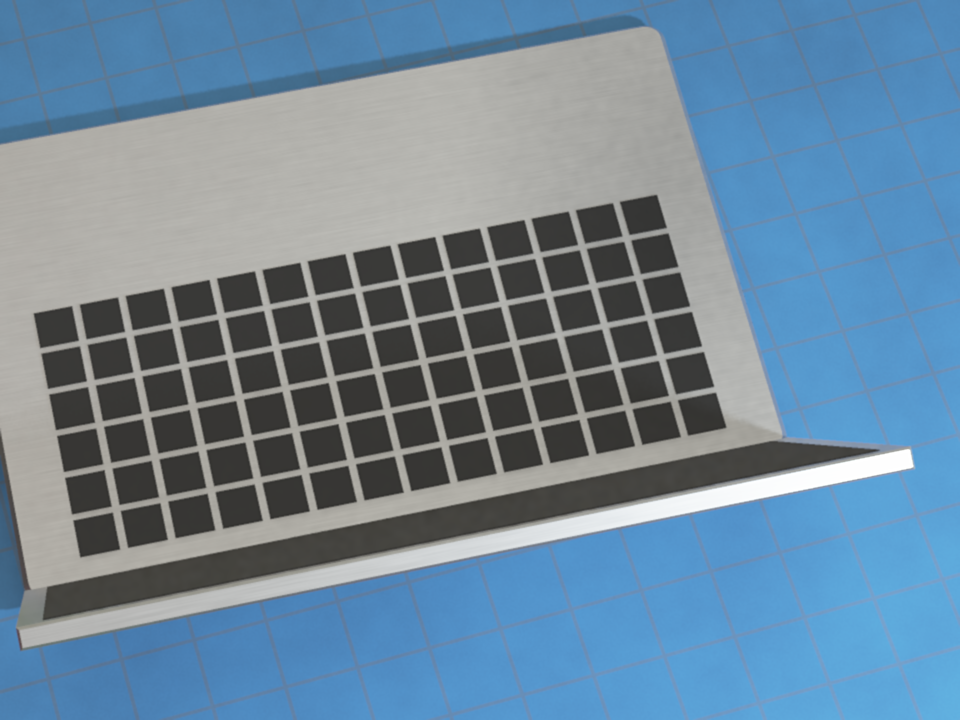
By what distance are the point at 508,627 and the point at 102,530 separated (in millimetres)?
164

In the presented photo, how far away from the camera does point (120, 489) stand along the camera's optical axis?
1263 mm

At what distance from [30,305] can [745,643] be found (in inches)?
12.65

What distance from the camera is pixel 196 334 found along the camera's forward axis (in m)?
1.30

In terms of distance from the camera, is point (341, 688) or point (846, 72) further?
point (846, 72)

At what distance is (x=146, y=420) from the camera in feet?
4.20

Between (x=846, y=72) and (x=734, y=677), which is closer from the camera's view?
(x=734, y=677)

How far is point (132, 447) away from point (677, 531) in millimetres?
220

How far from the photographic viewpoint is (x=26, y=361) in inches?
50.79

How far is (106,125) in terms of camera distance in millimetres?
1343

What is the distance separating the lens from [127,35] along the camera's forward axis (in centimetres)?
137.8

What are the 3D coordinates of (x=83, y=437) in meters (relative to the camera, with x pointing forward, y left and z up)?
(1.274, 0.158, -0.031)

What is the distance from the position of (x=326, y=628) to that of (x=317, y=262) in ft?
0.52

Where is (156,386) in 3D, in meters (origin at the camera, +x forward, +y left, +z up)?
(1.285, 0.130, -0.011)

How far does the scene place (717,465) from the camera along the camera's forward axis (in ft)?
3.88

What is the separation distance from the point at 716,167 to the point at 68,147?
0.898 feet

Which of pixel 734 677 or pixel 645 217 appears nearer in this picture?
pixel 734 677

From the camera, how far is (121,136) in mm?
1340

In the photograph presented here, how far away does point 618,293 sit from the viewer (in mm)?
1310

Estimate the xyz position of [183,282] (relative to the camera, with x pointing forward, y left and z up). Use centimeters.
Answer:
(130.9, 12.2, 3.2)

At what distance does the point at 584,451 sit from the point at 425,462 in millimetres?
64
